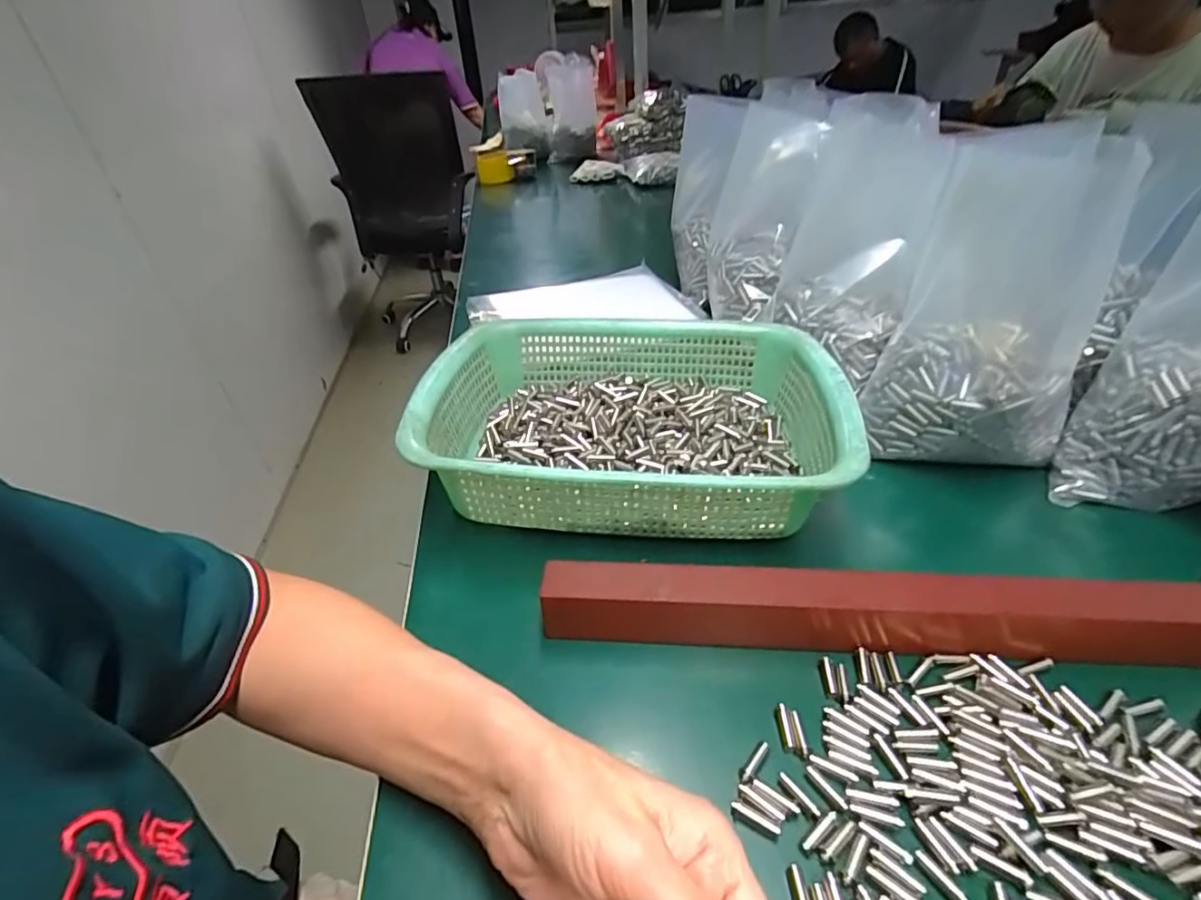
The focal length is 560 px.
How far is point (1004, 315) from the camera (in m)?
0.34
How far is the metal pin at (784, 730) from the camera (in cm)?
27.1
